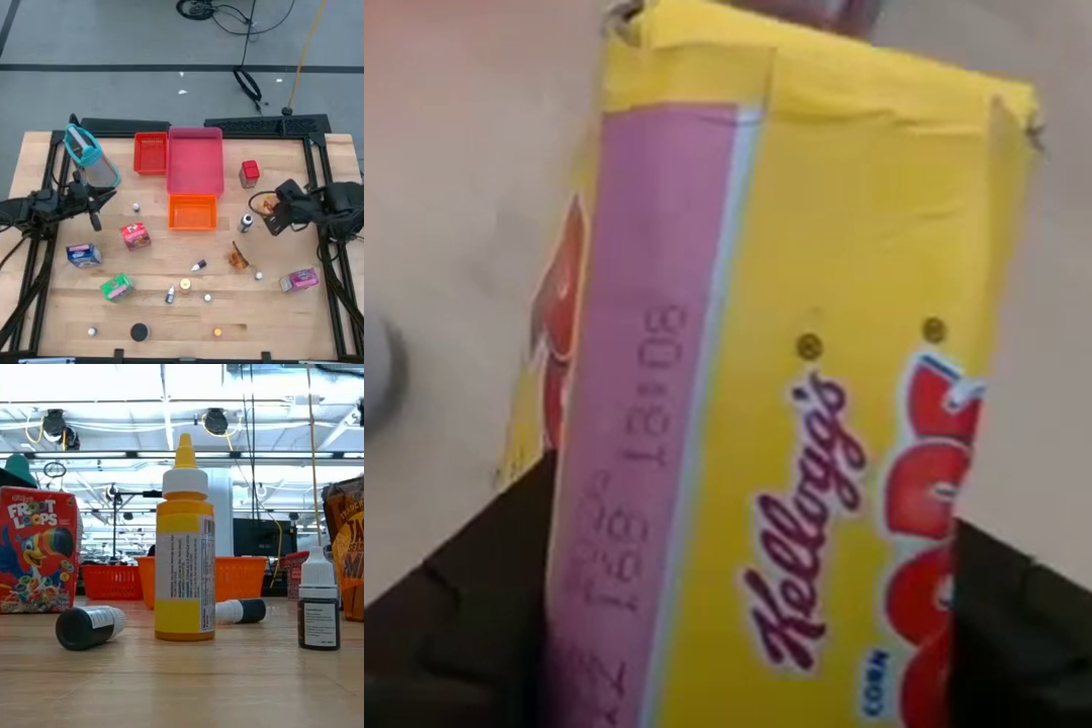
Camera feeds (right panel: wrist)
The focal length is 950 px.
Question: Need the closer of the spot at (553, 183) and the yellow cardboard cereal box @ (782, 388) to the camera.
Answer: the yellow cardboard cereal box @ (782, 388)

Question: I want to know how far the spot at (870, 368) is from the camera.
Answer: 3 inches

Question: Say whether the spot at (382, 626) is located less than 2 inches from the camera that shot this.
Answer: nope

